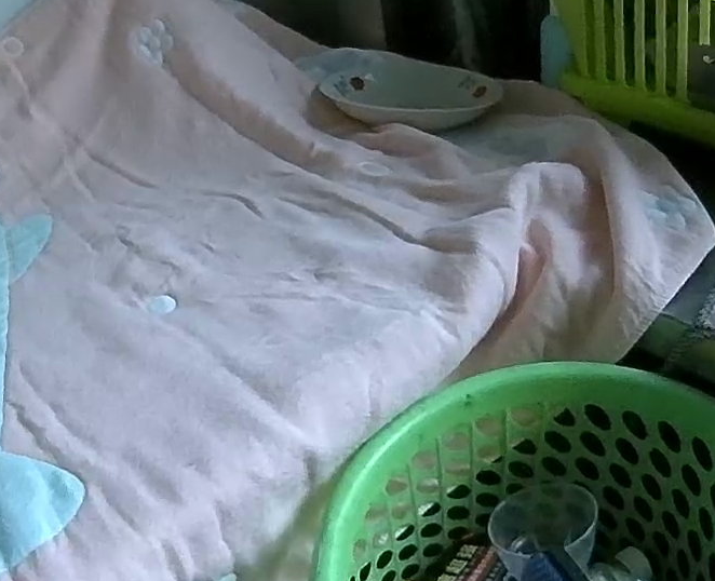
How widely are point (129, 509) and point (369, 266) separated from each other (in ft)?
0.693

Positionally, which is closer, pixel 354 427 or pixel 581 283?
pixel 354 427

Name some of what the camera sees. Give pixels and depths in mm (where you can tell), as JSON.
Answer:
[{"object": "shallow patterned bowl", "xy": [410, 89], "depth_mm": 687}, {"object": "clear plastic cup", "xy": [535, 515]}, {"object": "pink towel", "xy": [211, 283], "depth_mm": 416}]

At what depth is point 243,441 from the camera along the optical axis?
0.297 metres

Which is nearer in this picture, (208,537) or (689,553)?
(208,537)

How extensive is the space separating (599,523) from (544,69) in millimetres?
483

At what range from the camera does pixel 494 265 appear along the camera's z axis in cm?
38.7

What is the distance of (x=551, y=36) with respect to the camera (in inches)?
25.97

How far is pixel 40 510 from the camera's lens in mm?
266

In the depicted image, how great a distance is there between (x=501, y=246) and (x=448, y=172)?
0.136m

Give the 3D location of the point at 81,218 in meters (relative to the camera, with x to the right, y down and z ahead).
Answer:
(-0.232, -0.065, 0.530)

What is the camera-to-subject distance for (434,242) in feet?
1.382

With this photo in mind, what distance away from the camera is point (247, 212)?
0.498m

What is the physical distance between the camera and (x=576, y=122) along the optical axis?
1.700ft

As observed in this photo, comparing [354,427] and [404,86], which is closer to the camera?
[354,427]

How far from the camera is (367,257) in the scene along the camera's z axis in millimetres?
418

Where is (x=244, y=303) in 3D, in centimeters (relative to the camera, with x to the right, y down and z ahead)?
(-6.7, 0.8, 39.4)

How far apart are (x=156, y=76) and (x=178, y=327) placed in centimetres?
33.7
